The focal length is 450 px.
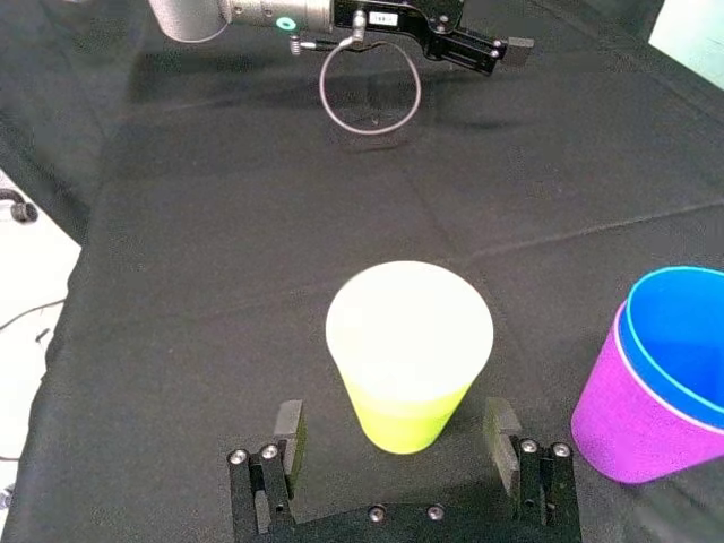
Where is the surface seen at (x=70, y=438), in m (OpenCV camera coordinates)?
(-0.152, 0.082, 0.227)

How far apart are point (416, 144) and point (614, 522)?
0.31 meters

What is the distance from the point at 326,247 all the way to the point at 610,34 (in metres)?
0.49

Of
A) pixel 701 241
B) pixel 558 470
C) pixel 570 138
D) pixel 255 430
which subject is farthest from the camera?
pixel 570 138

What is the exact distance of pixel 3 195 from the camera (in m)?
1.44

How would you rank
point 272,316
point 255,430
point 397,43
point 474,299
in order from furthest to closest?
point 397,43 → point 272,316 → point 255,430 → point 474,299

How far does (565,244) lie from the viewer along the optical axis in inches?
12.22

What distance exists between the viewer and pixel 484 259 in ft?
0.99

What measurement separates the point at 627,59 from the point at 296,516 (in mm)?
565

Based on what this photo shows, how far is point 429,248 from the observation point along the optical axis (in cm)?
31.1

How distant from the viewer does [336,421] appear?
231mm

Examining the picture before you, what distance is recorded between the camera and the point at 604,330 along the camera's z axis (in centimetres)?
26.4

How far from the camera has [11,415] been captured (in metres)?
1.00

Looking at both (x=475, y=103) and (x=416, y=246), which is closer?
(x=416, y=246)

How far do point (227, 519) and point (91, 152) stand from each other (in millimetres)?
935

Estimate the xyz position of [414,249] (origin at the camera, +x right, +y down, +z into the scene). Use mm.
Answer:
(33, -20, 310)

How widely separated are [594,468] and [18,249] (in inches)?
64.56

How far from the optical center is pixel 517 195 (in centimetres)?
34.6

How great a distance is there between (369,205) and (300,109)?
161 mm

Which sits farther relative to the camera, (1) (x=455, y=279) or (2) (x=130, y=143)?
(2) (x=130, y=143)

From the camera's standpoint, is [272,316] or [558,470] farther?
[272,316]

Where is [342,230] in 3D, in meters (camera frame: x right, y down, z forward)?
(-0.018, -0.035, 0.323)

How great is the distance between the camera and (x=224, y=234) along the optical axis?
32.3 centimetres
